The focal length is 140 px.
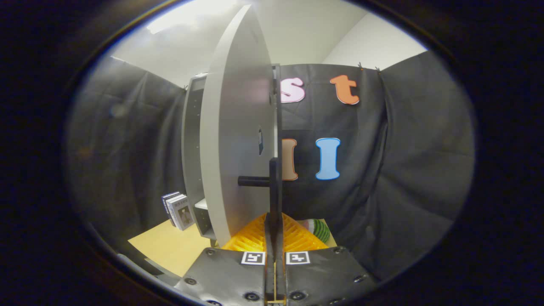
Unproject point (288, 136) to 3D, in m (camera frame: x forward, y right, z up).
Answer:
(0.874, 0.083, 0.163)

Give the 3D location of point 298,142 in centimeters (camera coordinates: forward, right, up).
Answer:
(86.7, 14.9, 11.6)

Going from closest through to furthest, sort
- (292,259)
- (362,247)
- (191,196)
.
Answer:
(292,259)
(191,196)
(362,247)

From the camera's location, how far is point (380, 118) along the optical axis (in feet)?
2.232

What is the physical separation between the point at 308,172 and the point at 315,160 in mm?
99

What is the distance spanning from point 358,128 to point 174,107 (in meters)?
1.425

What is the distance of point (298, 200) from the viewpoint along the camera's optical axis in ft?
3.032

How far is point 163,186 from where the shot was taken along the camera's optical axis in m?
0.823

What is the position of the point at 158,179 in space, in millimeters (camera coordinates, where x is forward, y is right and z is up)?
(782, -899, -189)

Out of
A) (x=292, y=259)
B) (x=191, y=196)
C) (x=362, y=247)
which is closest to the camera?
(x=292, y=259)

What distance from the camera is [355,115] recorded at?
76.2 cm

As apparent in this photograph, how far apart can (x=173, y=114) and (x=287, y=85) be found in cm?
94.8

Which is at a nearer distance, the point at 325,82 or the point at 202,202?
the point at 202,202

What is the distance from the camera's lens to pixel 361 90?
27.83 inches

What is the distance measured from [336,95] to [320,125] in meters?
0.273

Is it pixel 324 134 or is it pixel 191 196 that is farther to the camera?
pixel 324 134

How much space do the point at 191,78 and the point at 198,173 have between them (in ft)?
1.554

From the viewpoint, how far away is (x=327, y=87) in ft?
2.532

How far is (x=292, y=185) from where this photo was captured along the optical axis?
3.011 ft

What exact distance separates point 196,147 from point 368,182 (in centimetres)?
105.6

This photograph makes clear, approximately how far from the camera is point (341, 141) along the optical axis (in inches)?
31.89

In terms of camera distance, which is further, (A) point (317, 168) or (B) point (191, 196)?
(A) point (317, 168)

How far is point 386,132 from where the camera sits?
68.8 centimetres
